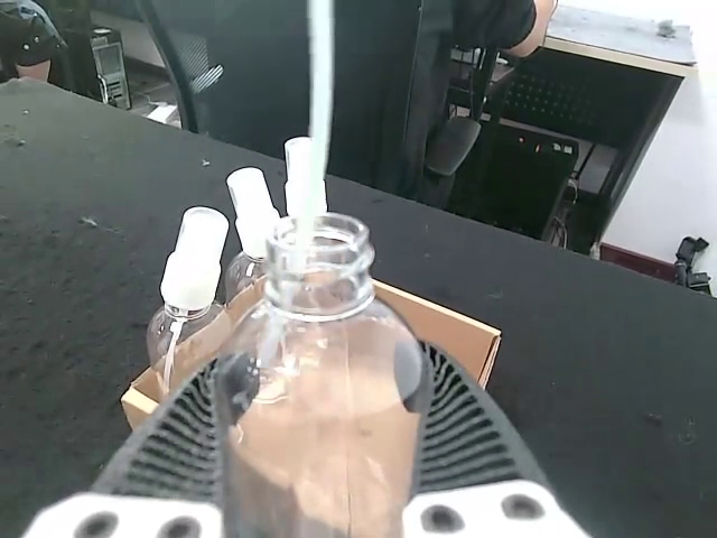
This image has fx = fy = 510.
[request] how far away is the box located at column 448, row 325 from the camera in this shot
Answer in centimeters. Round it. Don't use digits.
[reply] thirty-one centimetres
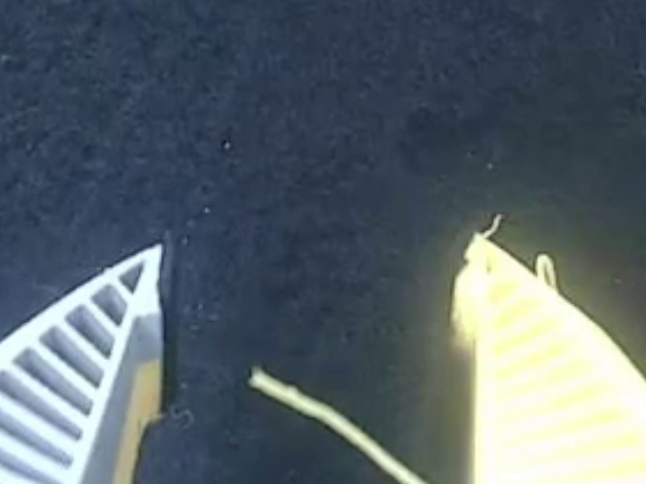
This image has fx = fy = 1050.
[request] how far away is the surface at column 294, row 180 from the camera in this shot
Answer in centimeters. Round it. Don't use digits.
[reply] nineteen centimetres
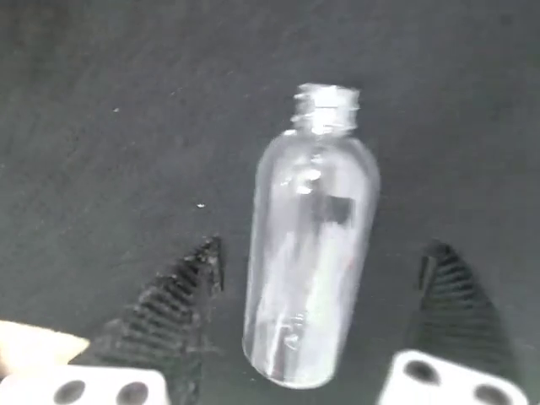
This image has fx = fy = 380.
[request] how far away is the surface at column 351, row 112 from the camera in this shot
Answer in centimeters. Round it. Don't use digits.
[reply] fifteen centimetres
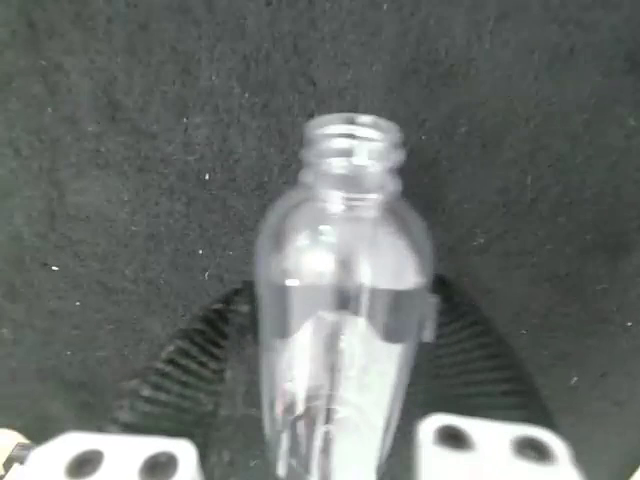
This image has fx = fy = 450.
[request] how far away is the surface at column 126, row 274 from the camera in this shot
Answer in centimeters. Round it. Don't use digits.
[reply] fifteen centimetres
